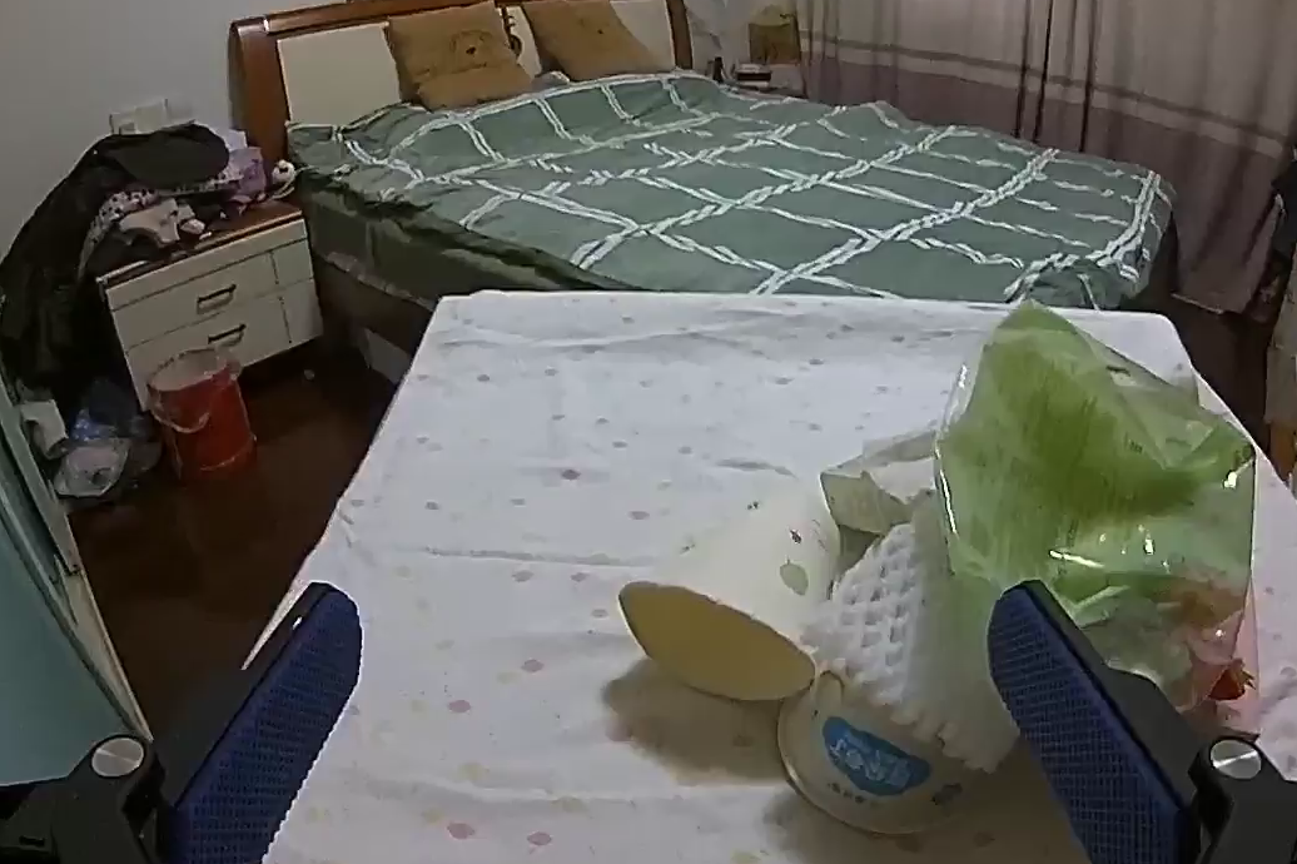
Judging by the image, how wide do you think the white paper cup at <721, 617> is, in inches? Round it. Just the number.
4
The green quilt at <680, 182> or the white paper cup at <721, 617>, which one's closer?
white paper cup
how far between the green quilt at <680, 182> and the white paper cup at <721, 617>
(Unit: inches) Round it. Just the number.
60
